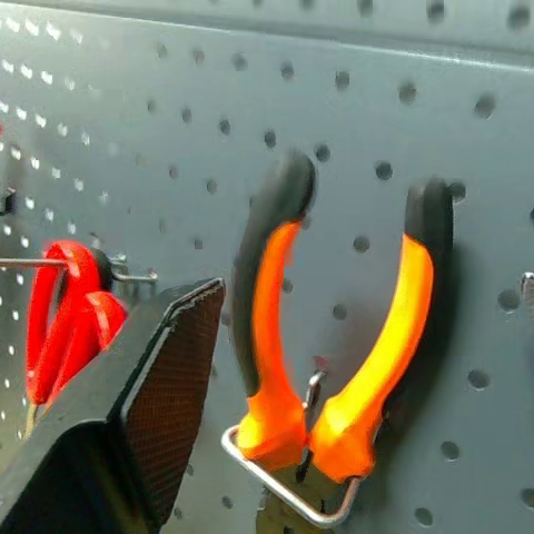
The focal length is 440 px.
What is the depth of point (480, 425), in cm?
12.5
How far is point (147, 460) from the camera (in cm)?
6.4
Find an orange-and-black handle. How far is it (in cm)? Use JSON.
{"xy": [348, 423], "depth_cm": 12.4}
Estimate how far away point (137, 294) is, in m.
0.20
